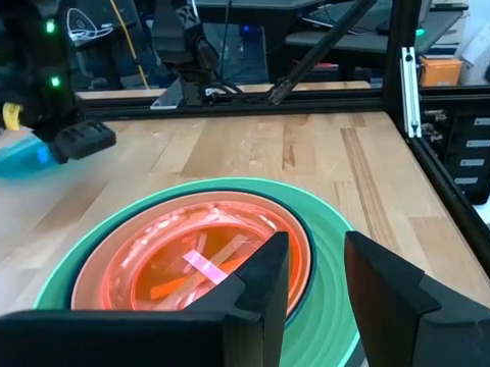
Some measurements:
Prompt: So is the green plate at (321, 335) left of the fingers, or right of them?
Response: Right.

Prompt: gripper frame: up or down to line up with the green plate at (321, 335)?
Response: Down.

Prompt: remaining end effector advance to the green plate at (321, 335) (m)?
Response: 0.082 m.

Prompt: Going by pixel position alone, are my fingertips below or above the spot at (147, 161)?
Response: Below.

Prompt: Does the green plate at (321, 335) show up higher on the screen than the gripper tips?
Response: No.

